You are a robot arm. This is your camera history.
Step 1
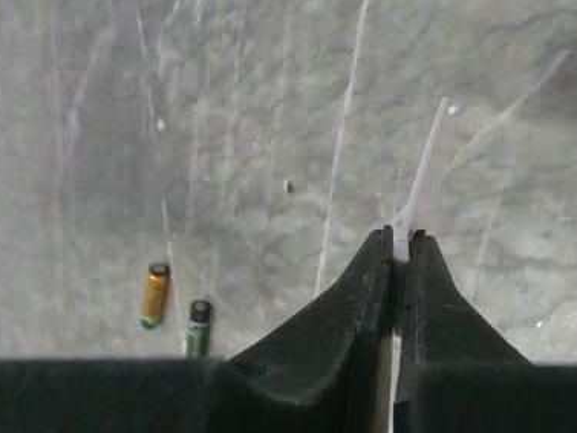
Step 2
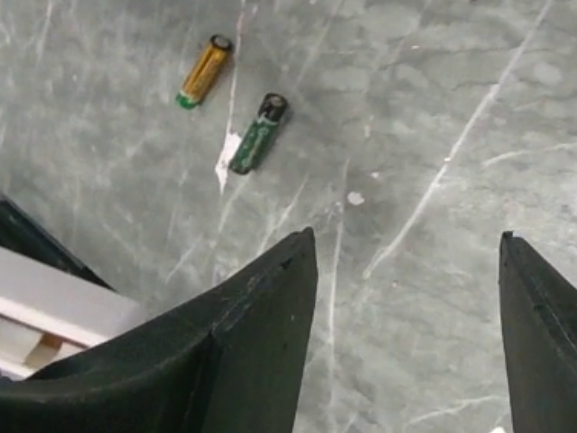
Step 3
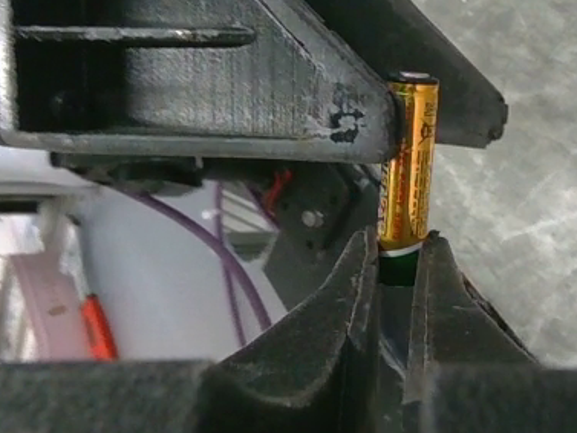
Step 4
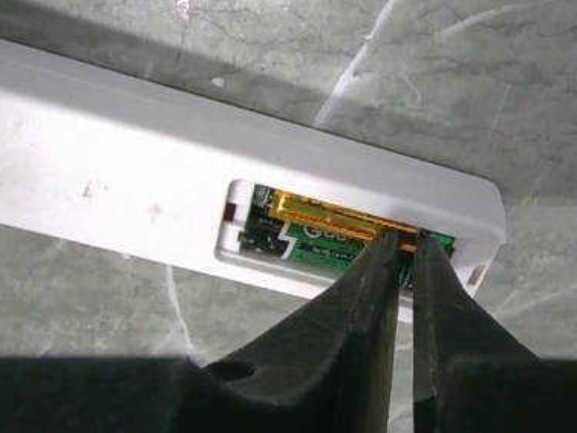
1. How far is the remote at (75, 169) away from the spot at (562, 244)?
Approx. 0.116 meters.
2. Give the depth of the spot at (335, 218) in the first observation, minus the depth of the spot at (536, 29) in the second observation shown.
0.071 meters.
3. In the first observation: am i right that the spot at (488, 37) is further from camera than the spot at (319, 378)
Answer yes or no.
Yes.
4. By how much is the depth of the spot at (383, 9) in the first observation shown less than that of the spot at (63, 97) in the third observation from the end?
0.219 meters.
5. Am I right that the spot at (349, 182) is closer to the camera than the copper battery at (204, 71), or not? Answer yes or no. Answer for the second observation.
Yes.
